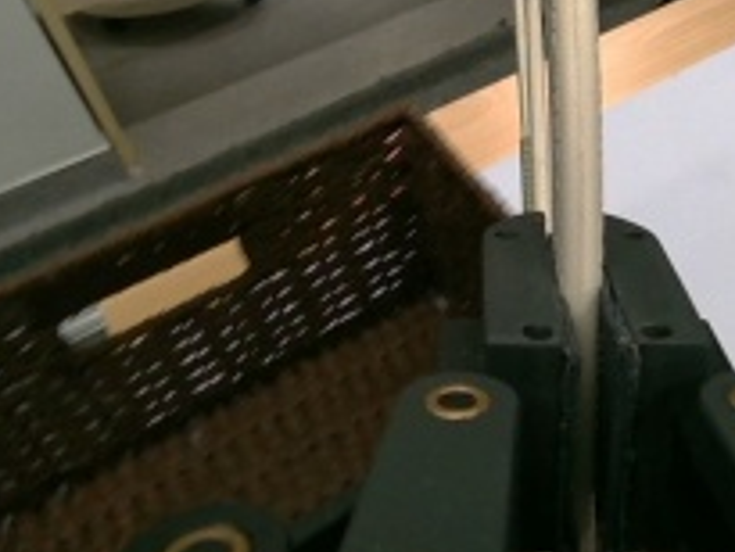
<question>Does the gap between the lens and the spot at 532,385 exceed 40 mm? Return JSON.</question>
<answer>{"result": true}</answer>
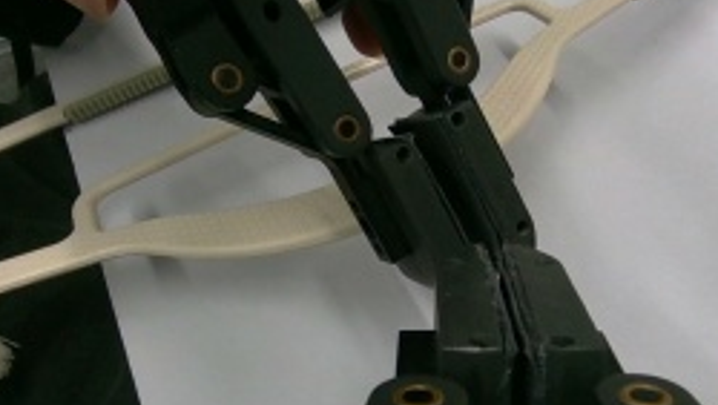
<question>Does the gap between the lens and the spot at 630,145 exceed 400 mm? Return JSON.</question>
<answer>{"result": false}</answer>
